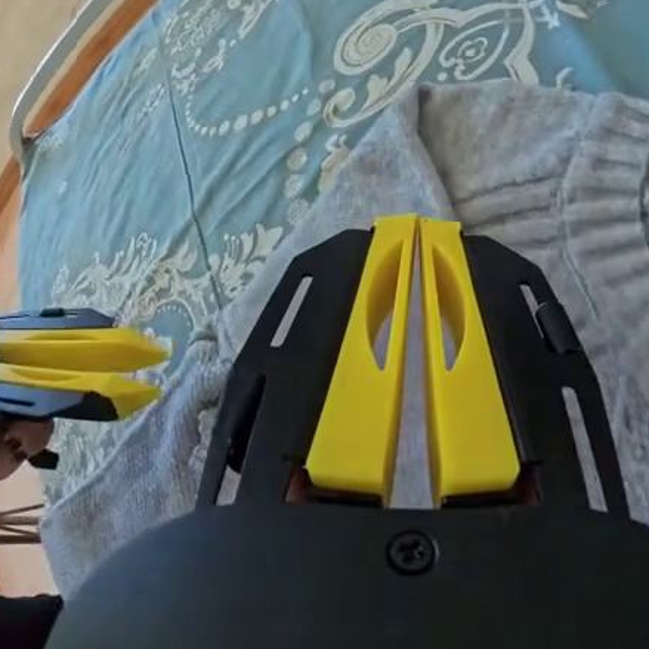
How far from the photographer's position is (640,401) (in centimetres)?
14.6

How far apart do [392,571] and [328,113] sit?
301 mm

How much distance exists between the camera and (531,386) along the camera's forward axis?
70 mm

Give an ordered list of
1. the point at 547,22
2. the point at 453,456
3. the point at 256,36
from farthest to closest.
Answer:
the point at 256,36 → the point at 547,22 → the point at 453,456

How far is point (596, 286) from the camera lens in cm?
16.2

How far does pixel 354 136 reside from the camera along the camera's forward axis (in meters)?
0.27

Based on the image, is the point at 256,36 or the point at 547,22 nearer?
the point at 547,22

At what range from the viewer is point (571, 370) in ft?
0.23

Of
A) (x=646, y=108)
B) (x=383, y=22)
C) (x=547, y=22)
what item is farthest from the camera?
(x=383, y=22)

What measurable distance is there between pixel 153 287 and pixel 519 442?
36.8 centimetres

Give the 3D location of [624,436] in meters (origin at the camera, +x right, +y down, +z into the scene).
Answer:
(0.127, 0.057, 0.150)

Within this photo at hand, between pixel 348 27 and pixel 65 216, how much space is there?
47.4 cm

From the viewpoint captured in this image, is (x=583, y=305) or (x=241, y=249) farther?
(x=241, y=249)

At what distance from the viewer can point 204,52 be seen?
1.340 feet

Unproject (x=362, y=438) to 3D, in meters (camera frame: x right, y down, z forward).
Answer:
(0.006, 0.019, 0.070)

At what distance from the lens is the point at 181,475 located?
1.020ft

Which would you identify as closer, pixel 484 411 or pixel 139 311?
pixel 484 411

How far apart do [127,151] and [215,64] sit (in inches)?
6.18

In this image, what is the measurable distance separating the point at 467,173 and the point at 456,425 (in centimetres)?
17.8

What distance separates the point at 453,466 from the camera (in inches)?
2.54

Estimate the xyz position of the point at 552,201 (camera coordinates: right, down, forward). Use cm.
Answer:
(11.1, -5.8, 17.5)

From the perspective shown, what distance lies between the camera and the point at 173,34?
0.47 meters

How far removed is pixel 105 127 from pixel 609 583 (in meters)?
0.67
